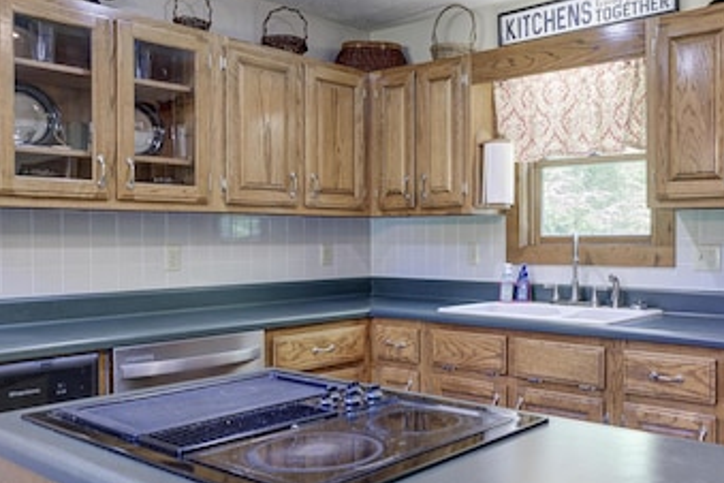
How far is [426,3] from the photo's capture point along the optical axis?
3824mm

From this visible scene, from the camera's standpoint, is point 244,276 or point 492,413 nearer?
point 492,413

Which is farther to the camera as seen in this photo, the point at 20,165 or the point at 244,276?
the point at 244,276

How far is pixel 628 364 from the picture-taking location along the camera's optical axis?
257 centimetres

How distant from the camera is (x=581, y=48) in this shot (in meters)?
3.09

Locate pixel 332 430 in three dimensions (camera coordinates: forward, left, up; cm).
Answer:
(125, 5, -31)

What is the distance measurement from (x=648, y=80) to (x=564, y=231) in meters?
0.97

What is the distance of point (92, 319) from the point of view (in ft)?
10.7

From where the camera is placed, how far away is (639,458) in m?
1.09

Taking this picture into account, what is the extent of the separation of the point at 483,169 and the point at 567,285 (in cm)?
68

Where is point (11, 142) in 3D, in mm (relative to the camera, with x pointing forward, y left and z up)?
(2781, 1187, 341)

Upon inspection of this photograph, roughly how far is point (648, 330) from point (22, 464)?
201 cm

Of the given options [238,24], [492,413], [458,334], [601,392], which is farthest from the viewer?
[238,24]

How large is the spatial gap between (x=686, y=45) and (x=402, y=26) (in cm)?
185

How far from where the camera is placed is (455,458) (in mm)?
1084

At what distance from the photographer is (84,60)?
2.98 m

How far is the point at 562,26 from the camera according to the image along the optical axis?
135 inches

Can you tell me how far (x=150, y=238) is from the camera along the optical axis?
11.5 feet

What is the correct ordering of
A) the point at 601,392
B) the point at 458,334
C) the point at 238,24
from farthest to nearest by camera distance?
the point at 238,24 → the point at 458,334 → the point at 601,392

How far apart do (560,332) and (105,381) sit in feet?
5.38

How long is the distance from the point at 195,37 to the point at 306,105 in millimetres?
615

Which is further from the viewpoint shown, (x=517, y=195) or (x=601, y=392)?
(x=517, y=195)

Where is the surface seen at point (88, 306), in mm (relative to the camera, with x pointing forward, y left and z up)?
(3275, 1110, -272)
